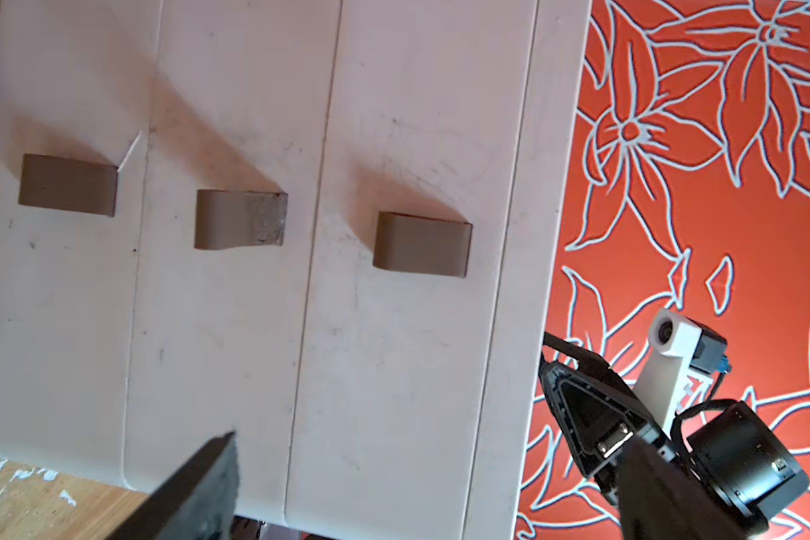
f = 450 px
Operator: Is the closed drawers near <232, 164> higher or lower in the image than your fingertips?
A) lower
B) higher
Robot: B
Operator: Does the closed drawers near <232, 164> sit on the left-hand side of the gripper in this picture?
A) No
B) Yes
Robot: B
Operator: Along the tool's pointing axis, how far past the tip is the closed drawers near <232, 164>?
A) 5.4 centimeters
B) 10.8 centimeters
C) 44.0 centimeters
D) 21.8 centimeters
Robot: B
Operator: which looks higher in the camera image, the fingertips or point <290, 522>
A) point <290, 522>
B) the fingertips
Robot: B
